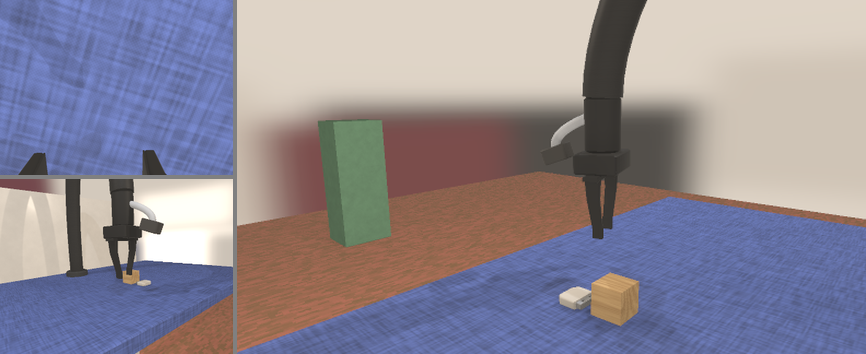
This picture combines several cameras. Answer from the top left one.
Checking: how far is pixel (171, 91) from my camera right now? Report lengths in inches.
~6.1 in
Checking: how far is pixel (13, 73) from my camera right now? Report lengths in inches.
~5.9 in
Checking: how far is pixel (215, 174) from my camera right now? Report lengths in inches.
~6.9 in
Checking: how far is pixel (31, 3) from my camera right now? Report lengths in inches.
~5.5 in
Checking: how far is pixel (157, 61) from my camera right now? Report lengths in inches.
~5.9 in
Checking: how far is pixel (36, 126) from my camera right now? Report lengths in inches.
~6.4 in
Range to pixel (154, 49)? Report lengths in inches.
~5.8 in
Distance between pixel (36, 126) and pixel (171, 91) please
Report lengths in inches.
~3.3 in
